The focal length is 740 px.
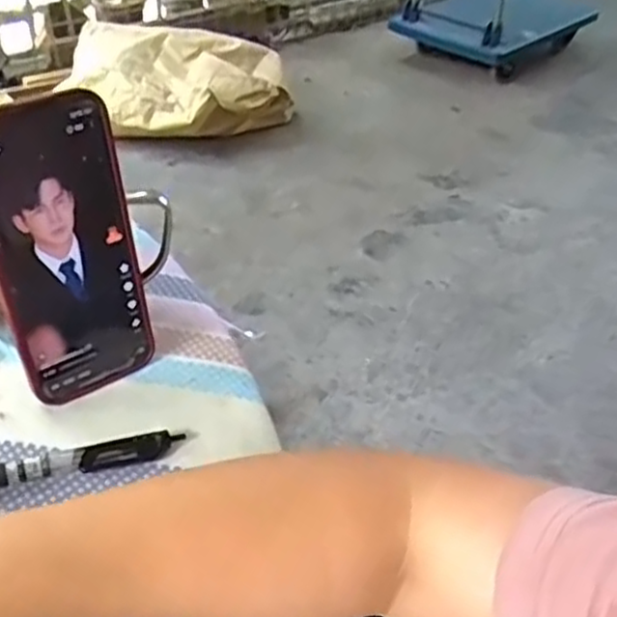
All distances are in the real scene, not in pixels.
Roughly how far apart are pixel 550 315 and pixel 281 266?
68.0 cm

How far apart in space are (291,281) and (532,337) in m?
0.600

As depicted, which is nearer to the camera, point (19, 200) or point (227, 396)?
point (19, 200)

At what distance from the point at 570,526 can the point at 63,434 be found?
262 mm

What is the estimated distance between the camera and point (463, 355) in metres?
1.719

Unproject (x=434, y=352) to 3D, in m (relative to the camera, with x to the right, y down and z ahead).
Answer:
(0.289, 0.105, 1.722)

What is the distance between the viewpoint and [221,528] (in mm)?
286

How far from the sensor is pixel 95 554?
274 mm

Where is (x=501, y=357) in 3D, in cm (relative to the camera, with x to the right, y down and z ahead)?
(44.2, 11.7, 172.8)

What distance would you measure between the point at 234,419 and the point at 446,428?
1.203 m

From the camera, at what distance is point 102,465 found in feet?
1.244

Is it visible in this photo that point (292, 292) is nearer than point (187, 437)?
No

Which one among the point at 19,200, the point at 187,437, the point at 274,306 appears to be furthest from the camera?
the point at 274,306

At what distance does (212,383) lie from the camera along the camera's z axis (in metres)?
0.439

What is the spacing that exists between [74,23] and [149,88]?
24.94 inches

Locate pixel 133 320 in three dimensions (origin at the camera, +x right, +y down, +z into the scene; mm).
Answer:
(-102, 7, 428)

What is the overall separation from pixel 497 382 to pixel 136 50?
1.577 meters

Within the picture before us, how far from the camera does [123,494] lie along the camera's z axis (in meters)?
0.301

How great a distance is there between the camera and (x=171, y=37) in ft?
7.930

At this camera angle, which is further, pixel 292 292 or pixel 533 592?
pixel 292 292

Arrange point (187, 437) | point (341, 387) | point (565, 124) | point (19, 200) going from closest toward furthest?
point (19, 200) < point (187, 437) < point (341, 387) < point (565, 124)

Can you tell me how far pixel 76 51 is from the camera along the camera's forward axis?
2581mm

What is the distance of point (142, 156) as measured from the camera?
89.75 inches
